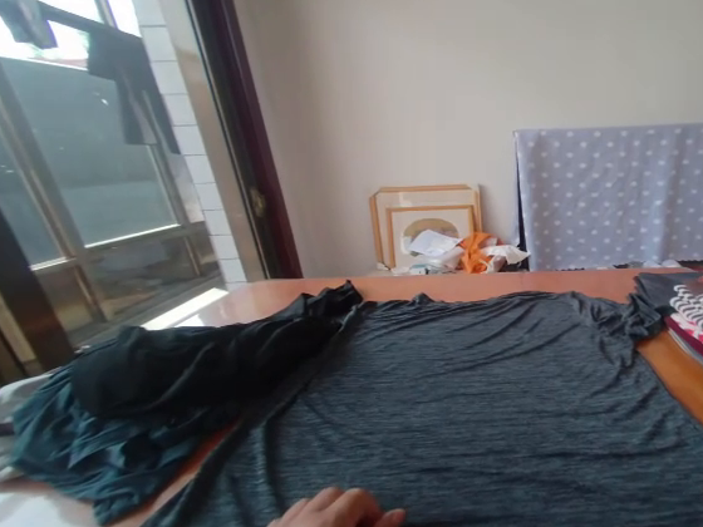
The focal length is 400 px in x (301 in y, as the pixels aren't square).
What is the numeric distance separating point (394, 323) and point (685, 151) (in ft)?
4.460

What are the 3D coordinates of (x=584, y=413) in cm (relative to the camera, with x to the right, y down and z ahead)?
(28.0, 24.7, 44.5)

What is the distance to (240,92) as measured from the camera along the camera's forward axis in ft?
4.929

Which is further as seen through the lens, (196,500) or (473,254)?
(473,254)

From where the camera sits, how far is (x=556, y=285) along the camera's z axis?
2.758 feet

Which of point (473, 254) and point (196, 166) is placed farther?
point (196, 166)

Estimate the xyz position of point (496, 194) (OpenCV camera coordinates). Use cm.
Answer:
(58.2, -37.3, 152.3)

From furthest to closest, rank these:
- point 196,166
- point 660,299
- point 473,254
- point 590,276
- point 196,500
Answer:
point 196,166, point 473,254, point 590,276, point 660,299, point 196,500

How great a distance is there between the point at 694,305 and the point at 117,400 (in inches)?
30.31

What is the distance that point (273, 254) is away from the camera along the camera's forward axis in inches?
71.06

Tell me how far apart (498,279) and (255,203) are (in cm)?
106.7

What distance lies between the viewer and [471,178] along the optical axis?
5.242 feet

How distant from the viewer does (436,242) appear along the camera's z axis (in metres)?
1.738

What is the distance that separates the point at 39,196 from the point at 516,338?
3.240m

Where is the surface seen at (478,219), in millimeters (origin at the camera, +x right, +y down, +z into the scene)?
(555, -259, 1692)

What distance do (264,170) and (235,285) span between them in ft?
2.293

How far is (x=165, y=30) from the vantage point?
1503 mm

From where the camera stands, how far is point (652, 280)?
647 millimetres

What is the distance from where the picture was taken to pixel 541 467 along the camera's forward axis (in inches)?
15.36

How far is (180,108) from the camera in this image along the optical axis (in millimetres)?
1652

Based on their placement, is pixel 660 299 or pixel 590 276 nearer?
pixel 660 299

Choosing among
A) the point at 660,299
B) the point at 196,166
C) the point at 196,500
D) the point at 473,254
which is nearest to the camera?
the point at 196,500

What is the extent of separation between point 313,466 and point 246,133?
1456mm
